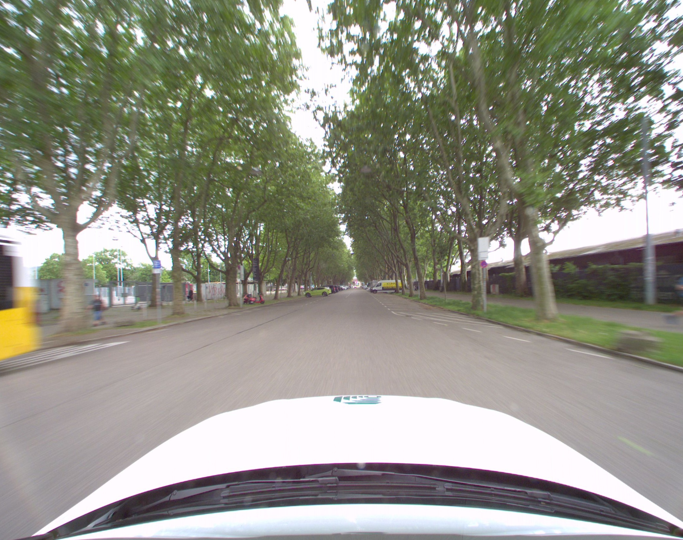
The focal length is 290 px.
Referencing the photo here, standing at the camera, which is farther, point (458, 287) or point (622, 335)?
point (458, 287)

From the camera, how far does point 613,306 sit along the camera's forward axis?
1428 centimetres

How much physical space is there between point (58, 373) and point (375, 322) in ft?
31.4

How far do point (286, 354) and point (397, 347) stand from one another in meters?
2.70

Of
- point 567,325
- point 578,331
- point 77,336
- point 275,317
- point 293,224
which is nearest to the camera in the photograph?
point 578,331

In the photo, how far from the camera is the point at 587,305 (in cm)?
1535

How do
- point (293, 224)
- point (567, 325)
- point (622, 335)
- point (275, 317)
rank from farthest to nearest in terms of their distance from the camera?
point (293, 224), point (275, 317), point (567, 325), point (622, 335)

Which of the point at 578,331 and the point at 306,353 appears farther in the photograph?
the point at 578,331

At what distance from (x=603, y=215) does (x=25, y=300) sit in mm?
37387

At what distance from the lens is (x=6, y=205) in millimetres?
23643

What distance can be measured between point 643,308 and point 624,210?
16469 mm

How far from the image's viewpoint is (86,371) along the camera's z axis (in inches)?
241

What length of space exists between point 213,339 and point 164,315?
14504 millimetres

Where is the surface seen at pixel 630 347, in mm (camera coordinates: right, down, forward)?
(6388, 1677, 6143)

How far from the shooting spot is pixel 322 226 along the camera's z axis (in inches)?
1532

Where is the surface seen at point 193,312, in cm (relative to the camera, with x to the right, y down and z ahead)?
(-1111, 321, 2259)

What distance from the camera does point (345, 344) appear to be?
7.63 meters

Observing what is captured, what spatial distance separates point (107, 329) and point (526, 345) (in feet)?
55.0

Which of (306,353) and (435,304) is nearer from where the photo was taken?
(306,353)

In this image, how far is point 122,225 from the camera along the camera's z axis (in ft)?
86.7

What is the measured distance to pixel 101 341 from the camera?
35.7 feet

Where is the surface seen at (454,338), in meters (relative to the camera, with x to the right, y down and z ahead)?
(3.35, 2.00, 8.43)

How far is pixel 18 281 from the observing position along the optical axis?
21.8 ft
